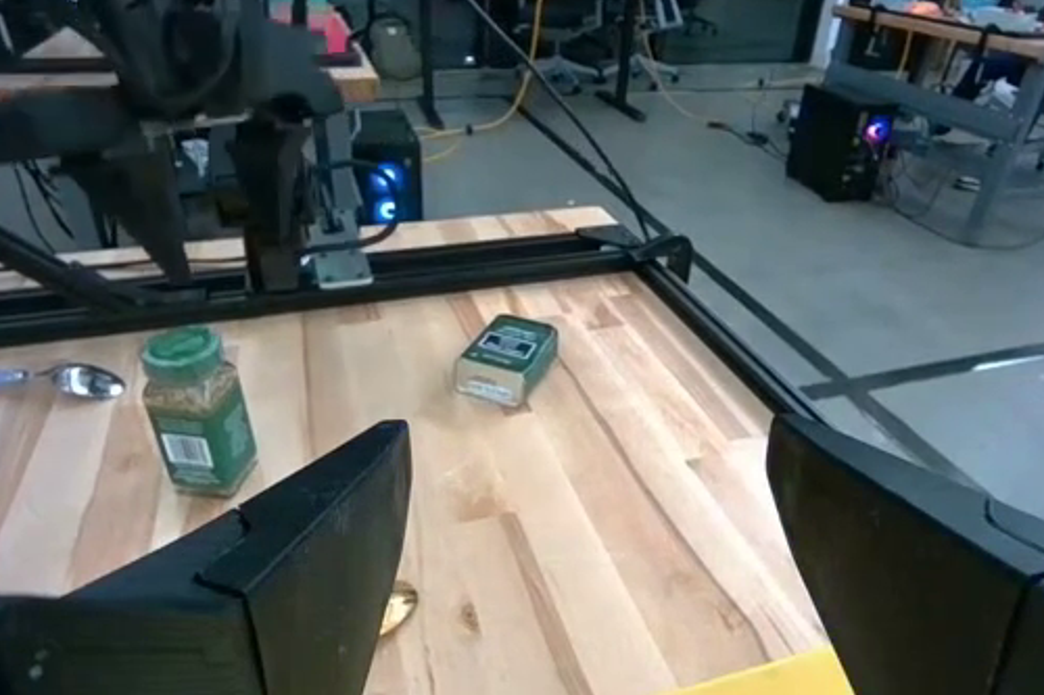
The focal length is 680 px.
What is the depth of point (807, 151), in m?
3.543
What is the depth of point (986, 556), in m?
0.067
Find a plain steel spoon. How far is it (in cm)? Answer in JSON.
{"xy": [88, 382], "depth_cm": 52.5}
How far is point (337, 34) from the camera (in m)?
1.733
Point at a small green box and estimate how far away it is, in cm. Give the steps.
Location: (506, 362)
Edges: (475, 340), (539, 380)
Apparent span = √((539 - 475)² + (380 - 340)²) = 75 px
Physical span ≈ 6.2 cm
Depth = focal length × physical span / apparent span = 680 × 6.2 / 75 = 56.2 cm
